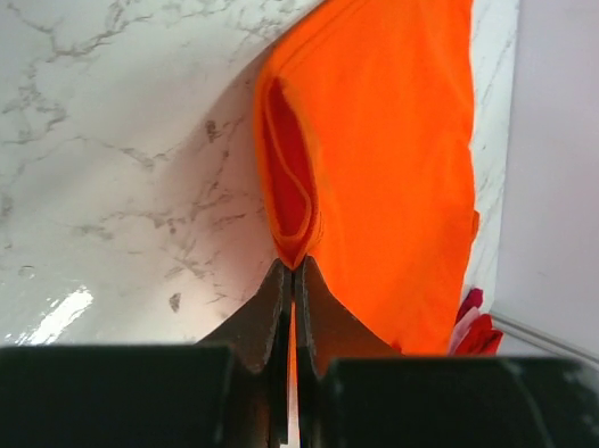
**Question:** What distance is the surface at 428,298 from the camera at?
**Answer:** Approximately 20.1 inches

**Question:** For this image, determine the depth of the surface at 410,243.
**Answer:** Approximately 16.6 inches

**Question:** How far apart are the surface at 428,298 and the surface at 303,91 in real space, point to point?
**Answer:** Approximately 13.4 inches

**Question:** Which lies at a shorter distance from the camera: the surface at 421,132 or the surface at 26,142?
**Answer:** The surface at 26,142

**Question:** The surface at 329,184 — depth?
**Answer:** Approximately 11.6 inches

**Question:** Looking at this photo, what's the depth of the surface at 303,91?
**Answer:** Approximately 9.6 inches

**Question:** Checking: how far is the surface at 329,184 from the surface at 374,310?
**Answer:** Approximately 6.5 inches

